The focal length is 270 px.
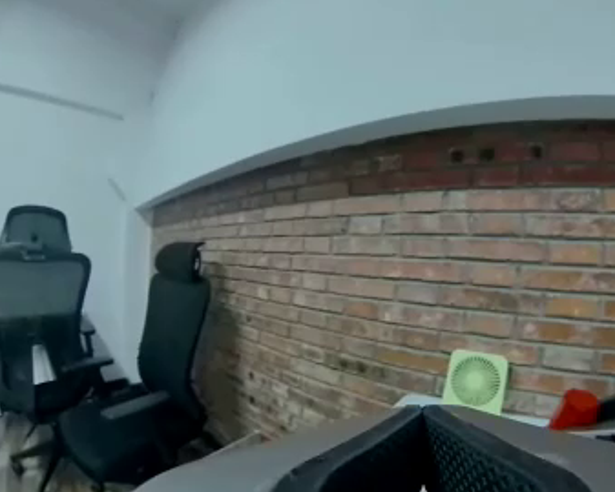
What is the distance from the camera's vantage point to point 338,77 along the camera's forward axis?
716 mm

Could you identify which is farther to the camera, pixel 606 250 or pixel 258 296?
pixel 258 296

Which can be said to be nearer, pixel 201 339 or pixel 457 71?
pixel 457 71

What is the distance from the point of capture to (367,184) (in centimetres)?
78.2

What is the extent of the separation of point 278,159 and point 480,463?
1.018 m

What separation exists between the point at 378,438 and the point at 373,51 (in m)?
0.809

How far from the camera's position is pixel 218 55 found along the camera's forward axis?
1.389m

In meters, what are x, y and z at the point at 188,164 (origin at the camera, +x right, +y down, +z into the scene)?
(-0.587, -0.388, 1.396)

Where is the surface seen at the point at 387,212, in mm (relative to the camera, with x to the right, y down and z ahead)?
(209, -94, 725)

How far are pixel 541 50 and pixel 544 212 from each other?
341 mm

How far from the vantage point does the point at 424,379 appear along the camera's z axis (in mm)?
602

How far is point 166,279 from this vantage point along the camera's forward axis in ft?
4.357

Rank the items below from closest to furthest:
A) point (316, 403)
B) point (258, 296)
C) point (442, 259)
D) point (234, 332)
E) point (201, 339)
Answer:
point (442, 259) → point (316, 403) → point (258, 296) → point (234, 332) → point (201, 339)

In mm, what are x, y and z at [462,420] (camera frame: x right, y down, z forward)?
(50, 63, 76)

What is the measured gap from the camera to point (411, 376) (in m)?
0.628

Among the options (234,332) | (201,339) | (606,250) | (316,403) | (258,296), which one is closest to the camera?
(606,250)

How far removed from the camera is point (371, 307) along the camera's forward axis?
73.6cm

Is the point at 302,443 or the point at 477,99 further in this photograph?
the point at 477,99

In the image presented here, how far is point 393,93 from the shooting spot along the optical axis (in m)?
0.582

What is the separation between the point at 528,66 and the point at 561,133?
0.177 meters

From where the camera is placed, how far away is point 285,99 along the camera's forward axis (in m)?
0.872

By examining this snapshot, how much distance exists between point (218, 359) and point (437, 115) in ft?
4.515

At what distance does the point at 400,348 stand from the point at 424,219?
34.5 cm
